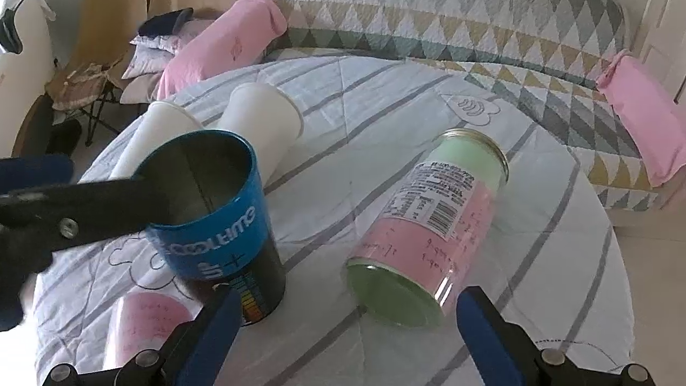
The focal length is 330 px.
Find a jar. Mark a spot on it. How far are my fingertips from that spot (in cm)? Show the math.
Where the fingertips would meet: at (350, 296), depth ~ 12.9 cm
Jar: at (408, 267), depth ~ 16.0 cm
Forward = object depth - fingertip depth = 16.0 - 12.9 = 3.1 cm
Right of the fingertips ~ 2.9 cm
Down from the fingertips ~ -0.6 cm
Distance = sqrt(forward**2 + right**2 + down**2) = sqrt(3.1**2 + 2.9**2 + (-0.6)**2) = 4.3 cm
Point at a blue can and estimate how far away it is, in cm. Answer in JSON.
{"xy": [217, 238], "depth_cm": 13.2}
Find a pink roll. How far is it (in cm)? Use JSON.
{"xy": [238, 37], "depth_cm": 90.2}
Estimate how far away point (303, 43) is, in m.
1.199
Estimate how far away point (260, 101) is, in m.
0.248
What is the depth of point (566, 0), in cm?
91.8
